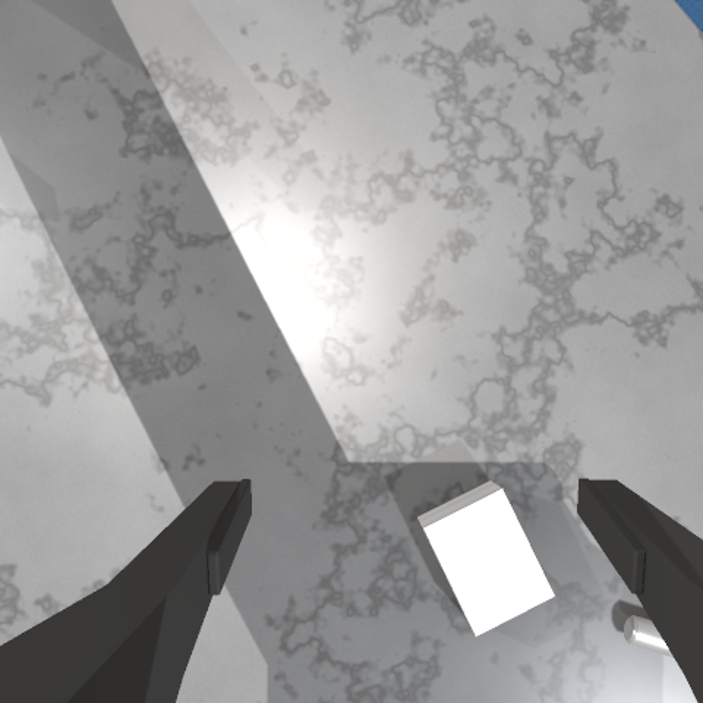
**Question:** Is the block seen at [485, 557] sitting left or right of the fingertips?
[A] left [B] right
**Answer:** B

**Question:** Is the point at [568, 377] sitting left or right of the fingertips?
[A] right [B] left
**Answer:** A

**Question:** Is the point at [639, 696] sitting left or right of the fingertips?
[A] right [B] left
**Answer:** A

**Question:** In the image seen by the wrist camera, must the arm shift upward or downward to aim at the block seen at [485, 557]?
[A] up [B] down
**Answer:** B

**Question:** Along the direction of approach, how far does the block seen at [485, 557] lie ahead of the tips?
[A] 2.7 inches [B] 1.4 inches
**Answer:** A

